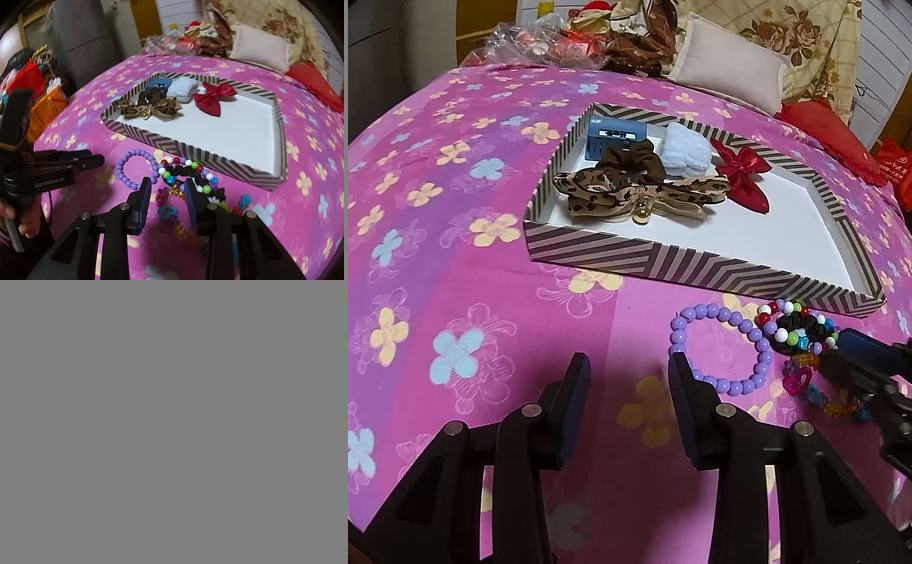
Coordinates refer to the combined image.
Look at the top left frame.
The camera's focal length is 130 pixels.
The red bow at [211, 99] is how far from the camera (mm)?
245 mm
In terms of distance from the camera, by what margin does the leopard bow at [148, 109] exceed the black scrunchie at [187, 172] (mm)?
92 mm
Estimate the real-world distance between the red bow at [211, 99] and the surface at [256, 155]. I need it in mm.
142 mm
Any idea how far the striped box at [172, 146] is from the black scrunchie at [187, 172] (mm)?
40 mm
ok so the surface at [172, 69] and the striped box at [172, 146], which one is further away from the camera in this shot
the surface at [172, 69]
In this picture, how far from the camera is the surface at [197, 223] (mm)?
64 mm
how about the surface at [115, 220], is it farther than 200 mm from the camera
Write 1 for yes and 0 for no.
0
